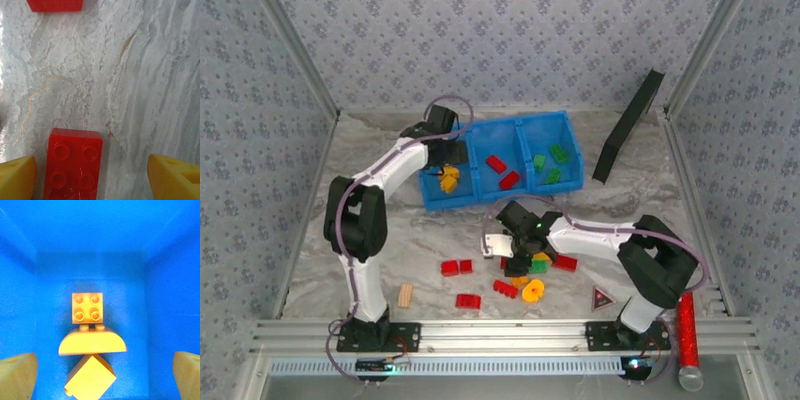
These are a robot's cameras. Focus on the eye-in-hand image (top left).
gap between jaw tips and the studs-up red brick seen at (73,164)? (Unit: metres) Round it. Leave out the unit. 0.01
